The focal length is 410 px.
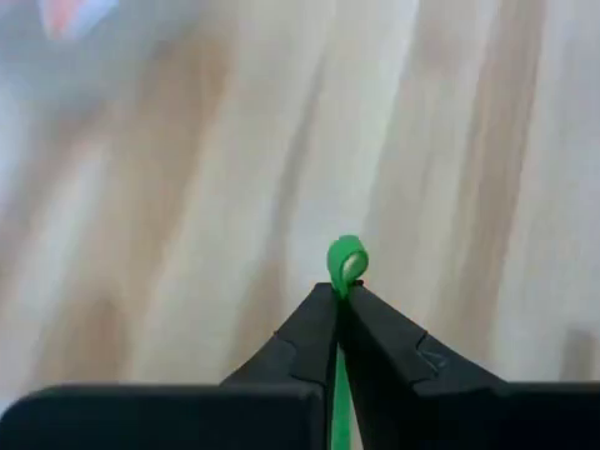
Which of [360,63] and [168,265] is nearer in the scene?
[168,265]

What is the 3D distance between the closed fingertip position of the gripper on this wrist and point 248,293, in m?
0.096

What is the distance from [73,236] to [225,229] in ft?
0.242

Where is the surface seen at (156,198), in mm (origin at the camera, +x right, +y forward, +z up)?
(-71, 202, 13)

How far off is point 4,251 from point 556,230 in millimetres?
280

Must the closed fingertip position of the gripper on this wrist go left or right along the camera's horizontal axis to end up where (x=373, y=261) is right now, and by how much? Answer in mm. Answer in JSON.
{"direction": "right", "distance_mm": 26}

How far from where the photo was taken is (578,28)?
23.6cm

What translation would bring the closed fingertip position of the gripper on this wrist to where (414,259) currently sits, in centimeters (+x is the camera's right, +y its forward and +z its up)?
(4.8, 9.7, 0.3)

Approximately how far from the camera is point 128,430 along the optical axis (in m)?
0.036

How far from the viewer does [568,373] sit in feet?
0.663

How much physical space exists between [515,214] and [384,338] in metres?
0.175

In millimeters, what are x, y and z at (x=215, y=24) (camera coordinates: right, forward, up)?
(-46, 221, 109)

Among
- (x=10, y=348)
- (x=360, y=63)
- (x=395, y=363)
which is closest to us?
(x=395, y=363)

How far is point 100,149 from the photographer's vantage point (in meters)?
0.204

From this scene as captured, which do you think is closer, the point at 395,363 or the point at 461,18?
the point at 395,363

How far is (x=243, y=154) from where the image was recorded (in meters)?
0.209

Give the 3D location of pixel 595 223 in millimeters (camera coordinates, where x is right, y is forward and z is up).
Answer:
(160, 216, 1)

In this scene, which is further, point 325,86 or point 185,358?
point 325,86

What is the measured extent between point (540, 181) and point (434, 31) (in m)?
0.103

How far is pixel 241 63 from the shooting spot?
218mm

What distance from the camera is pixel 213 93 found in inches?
8.42

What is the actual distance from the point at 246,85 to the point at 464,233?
5.46 inches

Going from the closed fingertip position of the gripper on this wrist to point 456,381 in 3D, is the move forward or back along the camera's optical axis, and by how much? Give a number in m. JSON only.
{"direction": "back", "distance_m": 0.052}

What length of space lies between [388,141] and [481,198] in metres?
0.058

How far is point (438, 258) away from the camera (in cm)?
20.7

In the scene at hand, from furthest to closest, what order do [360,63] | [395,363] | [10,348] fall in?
[360,63]
[10,348]
[395,363]

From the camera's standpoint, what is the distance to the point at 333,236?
0.674ft
